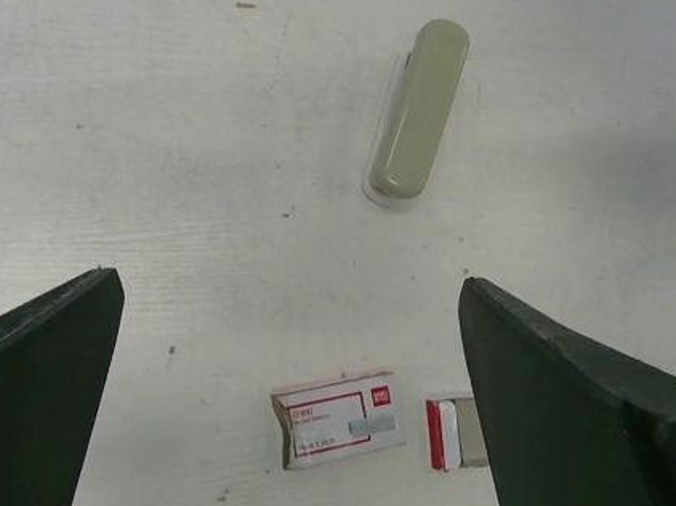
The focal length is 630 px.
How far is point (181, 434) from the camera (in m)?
0.329
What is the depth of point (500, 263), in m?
0.386
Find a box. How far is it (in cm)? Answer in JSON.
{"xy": [338, 418], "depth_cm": 33.6}
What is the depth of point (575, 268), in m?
0.396
